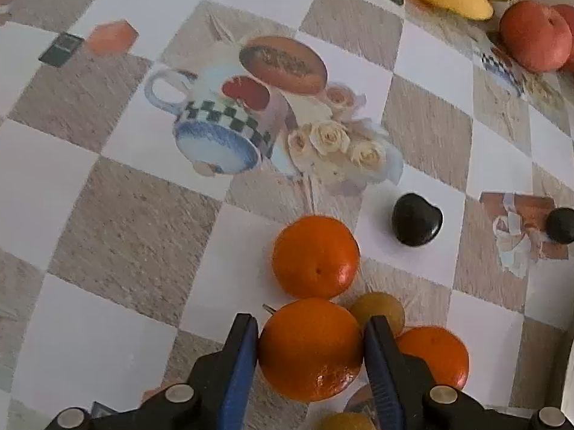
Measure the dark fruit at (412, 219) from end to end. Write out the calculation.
Real span ≈ 2.6 cm
Opposite edges: (393, 207), (435, 235)
Span in pixels = √((435 - 393)² + (235 - 207)²) = 50 px
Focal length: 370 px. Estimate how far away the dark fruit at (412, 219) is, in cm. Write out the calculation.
Depth = focal length · real span / span in pixels = 370 · 2.6 / 50 = 19.2 cm
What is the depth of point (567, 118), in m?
0.294
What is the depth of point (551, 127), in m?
0.275
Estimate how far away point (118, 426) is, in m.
0.068
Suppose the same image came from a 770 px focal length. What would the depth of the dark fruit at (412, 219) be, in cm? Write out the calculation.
Depth = focal length · real span / span in pixels = 770 · 2.6 / 50 = 40.0 cm
